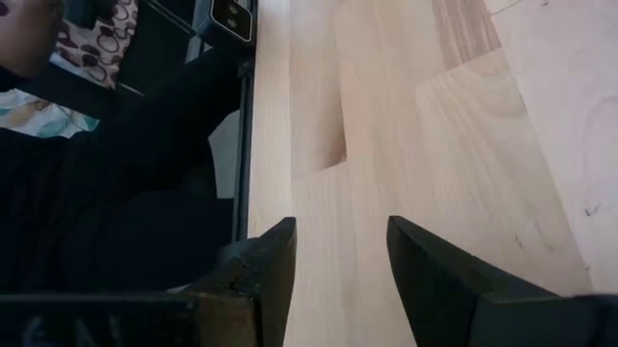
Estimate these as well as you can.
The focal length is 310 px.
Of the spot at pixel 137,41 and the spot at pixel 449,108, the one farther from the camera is the spot at pixel 137,41.
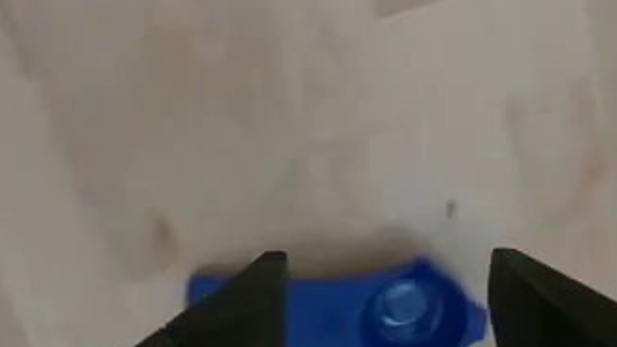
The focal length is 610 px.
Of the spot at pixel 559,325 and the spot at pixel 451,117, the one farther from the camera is the spot at pixel 451,117.
